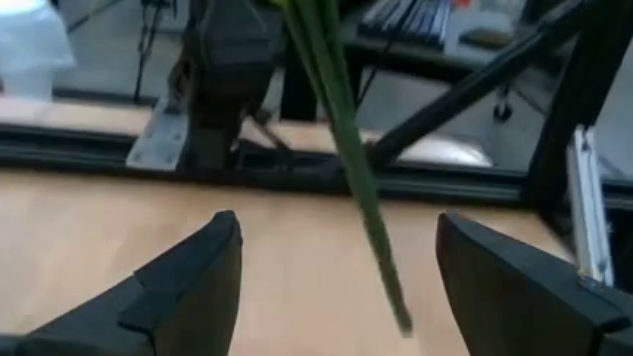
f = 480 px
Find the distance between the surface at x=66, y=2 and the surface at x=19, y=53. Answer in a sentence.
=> From the surface at x=66, y=2 to the surface at x=19, y=53 it is 2.30 meters.
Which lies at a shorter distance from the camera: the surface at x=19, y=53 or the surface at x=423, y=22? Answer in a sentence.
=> In this photo, of the surface at x=19, y=53 and the surface at x=423, y=22, the one closer to the camera is the surface at x=423, y=22.
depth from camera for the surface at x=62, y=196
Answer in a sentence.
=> Seen from the camera, the surface at x=62, y=196 lies at a depth of 0.44 meters.
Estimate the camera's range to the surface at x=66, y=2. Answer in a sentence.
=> From the lens, the surface at x=66, y=2 is about 3.77 meters away.
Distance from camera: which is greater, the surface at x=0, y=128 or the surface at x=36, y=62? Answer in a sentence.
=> Comparing the surface at x=36, y=62 and the surface at x=0, y=128, the more distant object is the surface at x=36, y=62.
